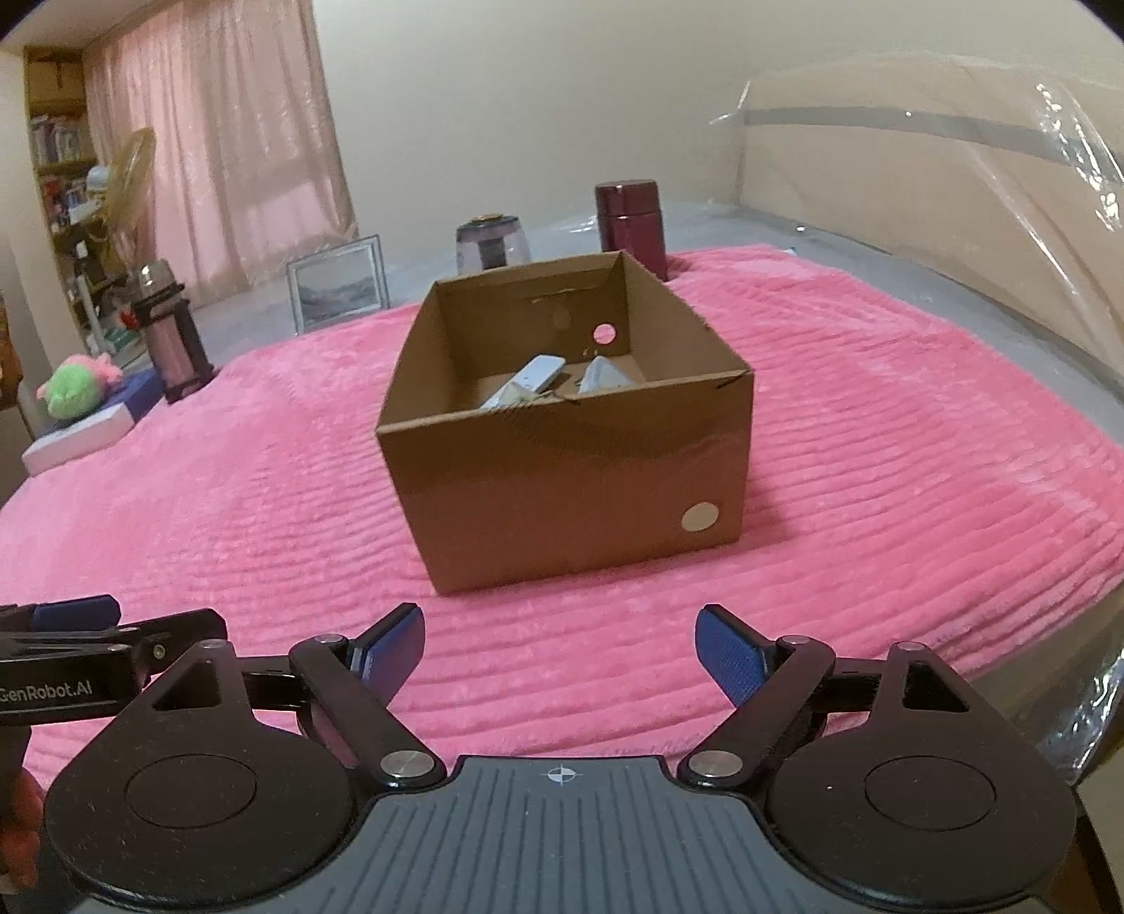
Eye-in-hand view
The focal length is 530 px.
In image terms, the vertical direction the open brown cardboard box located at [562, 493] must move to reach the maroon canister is up.
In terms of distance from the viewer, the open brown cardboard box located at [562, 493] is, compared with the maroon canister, closer.
